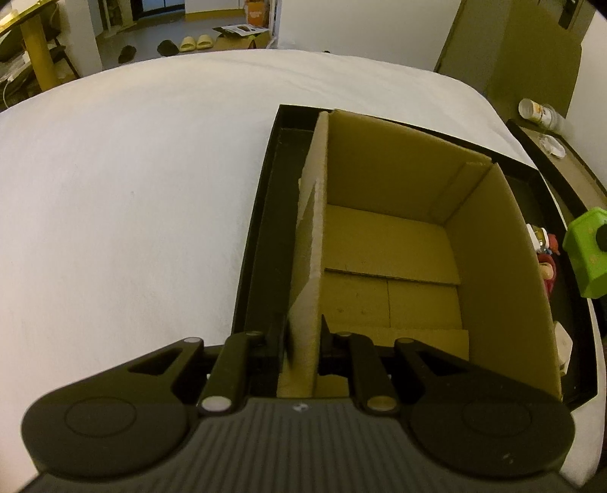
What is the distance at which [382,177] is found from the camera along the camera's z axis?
21.3 cm

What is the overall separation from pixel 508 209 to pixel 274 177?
211mm

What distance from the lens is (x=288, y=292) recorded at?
21.5cm

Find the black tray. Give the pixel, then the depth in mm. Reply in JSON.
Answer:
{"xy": [262, 242], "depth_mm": 235}

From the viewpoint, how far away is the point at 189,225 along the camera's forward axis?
0.240 meters

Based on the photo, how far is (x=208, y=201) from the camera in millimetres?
254

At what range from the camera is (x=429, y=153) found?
0.619 ft

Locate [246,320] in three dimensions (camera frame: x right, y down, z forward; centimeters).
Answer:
(-3.9, 4.8, 20.1)

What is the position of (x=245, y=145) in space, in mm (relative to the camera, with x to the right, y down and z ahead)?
(-60, -121, 295)

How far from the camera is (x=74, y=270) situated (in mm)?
205

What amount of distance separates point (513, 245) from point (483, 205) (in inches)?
1.91

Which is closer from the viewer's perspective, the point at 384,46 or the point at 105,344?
the point at 105,344

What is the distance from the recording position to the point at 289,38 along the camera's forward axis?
3.624 feet

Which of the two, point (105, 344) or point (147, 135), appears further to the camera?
point (147, 135)

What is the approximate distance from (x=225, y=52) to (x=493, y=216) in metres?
0.512

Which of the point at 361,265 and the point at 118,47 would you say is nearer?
the point at 361,265

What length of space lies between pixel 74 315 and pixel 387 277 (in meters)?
0.270

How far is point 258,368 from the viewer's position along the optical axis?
0.094 meters
